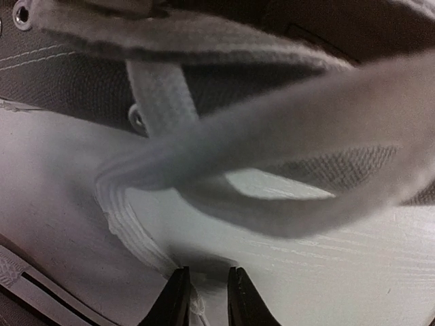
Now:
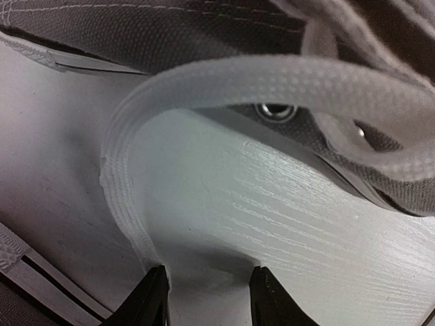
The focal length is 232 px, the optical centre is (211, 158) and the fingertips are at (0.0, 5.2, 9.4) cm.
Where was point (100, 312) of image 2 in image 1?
[97, 320]
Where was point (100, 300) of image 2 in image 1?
[98, 310]
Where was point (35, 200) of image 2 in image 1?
[29, 224]
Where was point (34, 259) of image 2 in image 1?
[33, 275]
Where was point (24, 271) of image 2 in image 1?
[26, 286]
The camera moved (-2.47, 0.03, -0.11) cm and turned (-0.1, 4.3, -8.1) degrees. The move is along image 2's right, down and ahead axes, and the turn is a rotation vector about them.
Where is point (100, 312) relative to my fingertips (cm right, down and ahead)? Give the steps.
Same point in image 1: (97, 320)
Lens distortion: too large to triangulate
Estimated depth ≈ 9.0 cm
Right of the camera ≈ -5.6 cm
Down from the camera ≈ 7.8 cm
Offset = (right, down, depth) − fingertips = (-5.6, 7.8, 9.0) − (0.0, 5.2, 9.4) = (-5.6, 2.6, -0.4) cm
Between the fingers? no
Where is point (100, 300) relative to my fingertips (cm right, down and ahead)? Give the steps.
Same point in image 1: (98, 310)
Lens distortion: too large to triangulate
Estimated depth ≈ 9.7 cm
Right of the camera ≈ -5.9 cm
Down from the camera ≈ 7.5 cm
Offset = (right, down, depth) − fingertips = (-5.9, 7.5, 9.7) − (0.0, 5.2, 9.4) = (-5.9, 2.3, 0.3) cm
Between the fingers? no
